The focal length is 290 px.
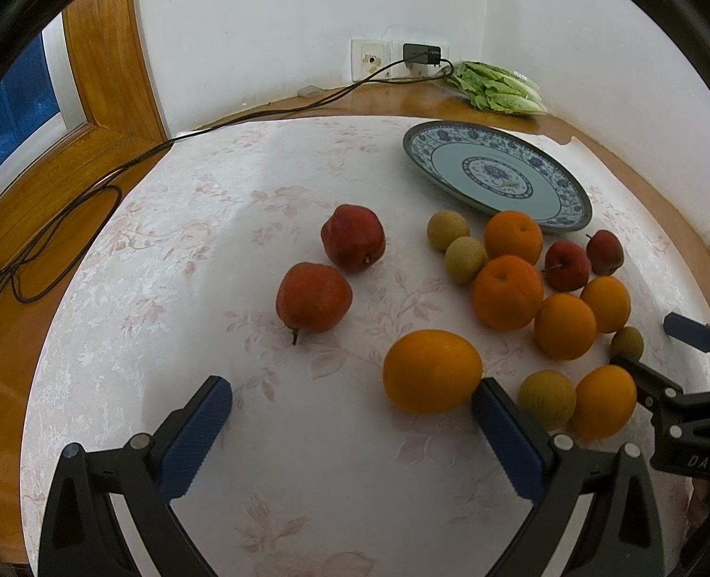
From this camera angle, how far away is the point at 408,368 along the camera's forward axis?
9.0cm

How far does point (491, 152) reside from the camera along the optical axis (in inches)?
9.67

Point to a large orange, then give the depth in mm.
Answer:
(431, 372), 88 mm

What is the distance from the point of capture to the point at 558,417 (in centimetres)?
8.5

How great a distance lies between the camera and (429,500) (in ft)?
0.278

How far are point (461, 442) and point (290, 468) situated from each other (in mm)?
68

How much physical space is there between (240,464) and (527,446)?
0.101 metres

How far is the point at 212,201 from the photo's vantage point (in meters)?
0.194

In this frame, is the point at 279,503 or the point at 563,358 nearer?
the point at 279,503

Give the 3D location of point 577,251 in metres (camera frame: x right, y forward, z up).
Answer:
(0.129, 0.130, 0.023)

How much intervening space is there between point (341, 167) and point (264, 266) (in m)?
0.116

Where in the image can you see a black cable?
(128, 164)

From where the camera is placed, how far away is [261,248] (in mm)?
162

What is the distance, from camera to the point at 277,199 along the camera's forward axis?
0.192m

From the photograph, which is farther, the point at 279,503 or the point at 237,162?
the point at 237,162

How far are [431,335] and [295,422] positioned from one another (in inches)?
2.46

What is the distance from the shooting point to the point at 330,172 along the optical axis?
214 mm

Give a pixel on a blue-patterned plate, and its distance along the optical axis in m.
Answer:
[497,174], 0.219 m

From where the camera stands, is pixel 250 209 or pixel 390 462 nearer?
pixel 390 462

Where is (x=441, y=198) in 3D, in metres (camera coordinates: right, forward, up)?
(0.062, 0.195, 0.065)

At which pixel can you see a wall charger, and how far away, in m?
[422,54], 0.376 m
